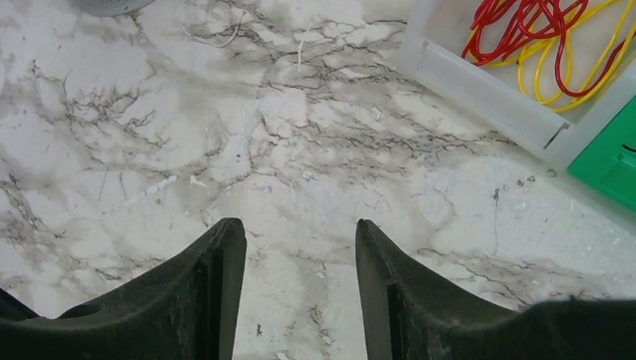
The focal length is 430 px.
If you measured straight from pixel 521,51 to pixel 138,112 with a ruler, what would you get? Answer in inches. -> 12.4 in
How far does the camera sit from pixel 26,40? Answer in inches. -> 17.5 in
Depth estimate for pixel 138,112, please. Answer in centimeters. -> 38.6 cm
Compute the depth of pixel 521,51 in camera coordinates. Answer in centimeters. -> 28.2 cm
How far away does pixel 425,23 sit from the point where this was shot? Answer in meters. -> 0.252 m
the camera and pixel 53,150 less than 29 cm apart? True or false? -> false
